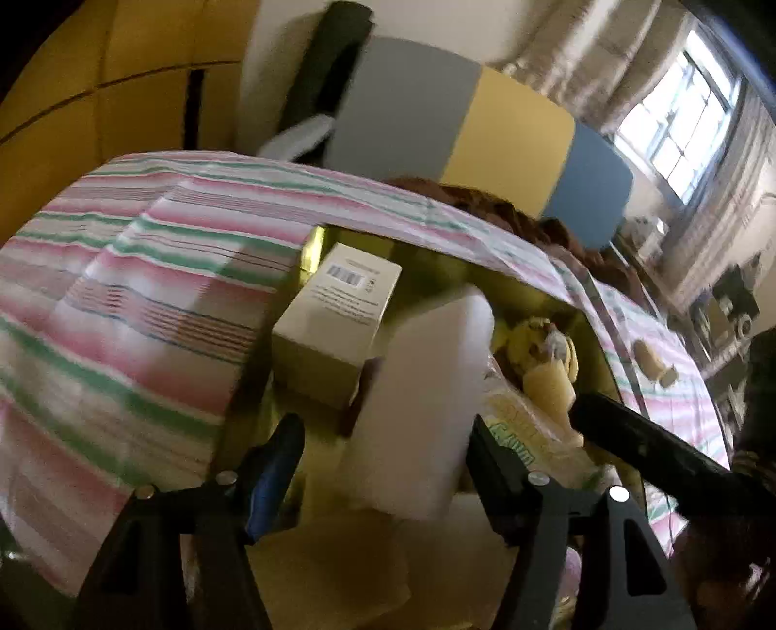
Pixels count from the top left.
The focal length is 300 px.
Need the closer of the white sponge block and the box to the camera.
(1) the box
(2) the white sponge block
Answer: (2) the white sponge block
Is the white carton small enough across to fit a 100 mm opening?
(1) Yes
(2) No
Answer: (1) Yes
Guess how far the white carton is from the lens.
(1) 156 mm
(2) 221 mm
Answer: (1) 156 mm
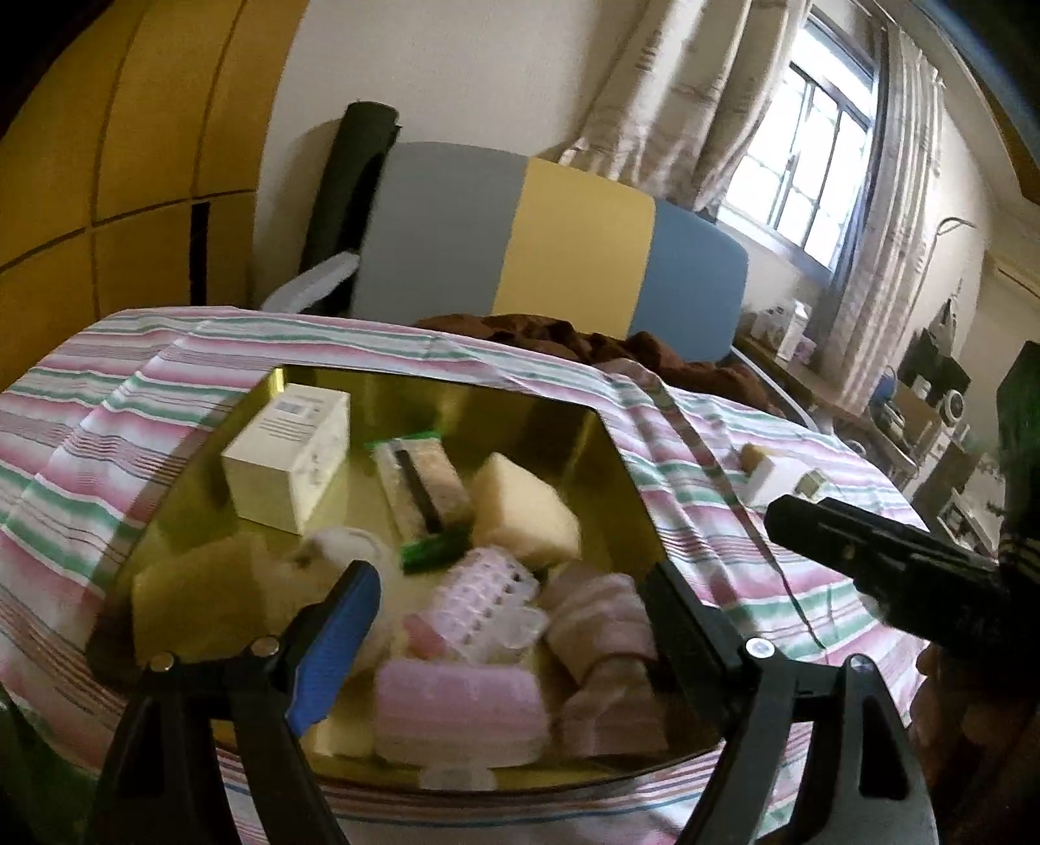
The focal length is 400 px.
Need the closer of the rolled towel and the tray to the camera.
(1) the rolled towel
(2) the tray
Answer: (1) the rolled towel
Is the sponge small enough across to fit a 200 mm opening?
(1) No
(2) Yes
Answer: (2) Yes
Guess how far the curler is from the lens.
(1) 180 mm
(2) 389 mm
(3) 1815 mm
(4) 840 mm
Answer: (1) 180 mm
